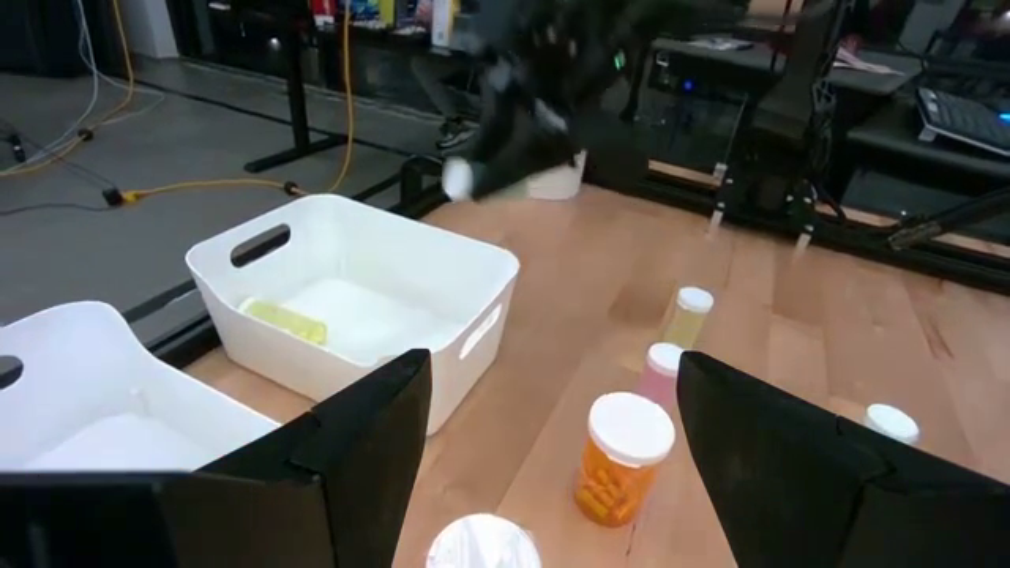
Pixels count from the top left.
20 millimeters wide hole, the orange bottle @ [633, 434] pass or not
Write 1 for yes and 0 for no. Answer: 0
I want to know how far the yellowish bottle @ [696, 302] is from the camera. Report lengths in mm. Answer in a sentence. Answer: Judging by eye, the yellowish bottle @ [696, 302] is 382 millimeters from the camera.
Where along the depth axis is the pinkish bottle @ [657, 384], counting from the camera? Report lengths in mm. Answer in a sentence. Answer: The distance from the camera to the pinkish bottle @ [657, 384] is 322 millimeters.
